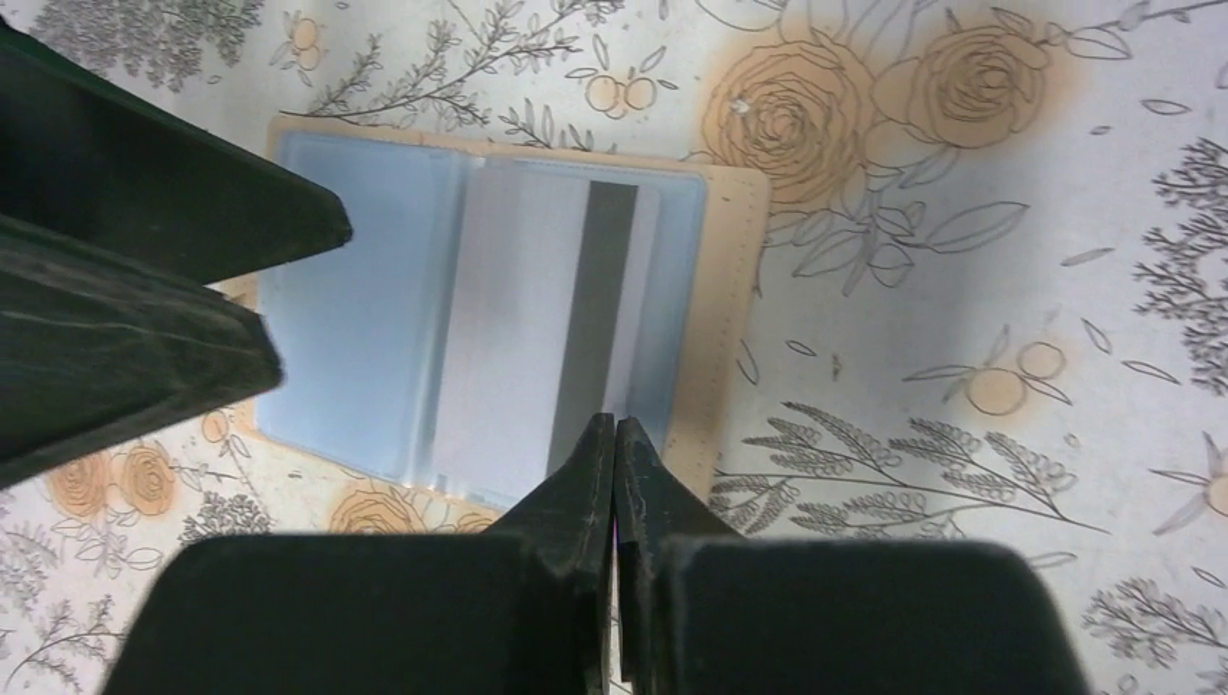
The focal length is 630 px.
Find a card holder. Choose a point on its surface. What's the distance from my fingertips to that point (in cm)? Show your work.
Where the fingertips would meet: pixel (616, 431), depth ≈ 14.9 cm
Card holder: pixel (497, 319), depth ≈ 17.4 cm
Forward = object depth - fingertip depth = 17.4 - 14.9 = 2.5 cm
Right of the fingertips ≈ -3.3 cm
Down from the fingertips ≈ -2.8 cm
Distance = √(forward² + right² + down²) = √(2.5² + (-3.3)² + (-2.8)²) = 5.0 cm
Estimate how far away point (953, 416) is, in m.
0.141
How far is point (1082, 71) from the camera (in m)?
0.130
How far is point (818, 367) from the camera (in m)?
0.150
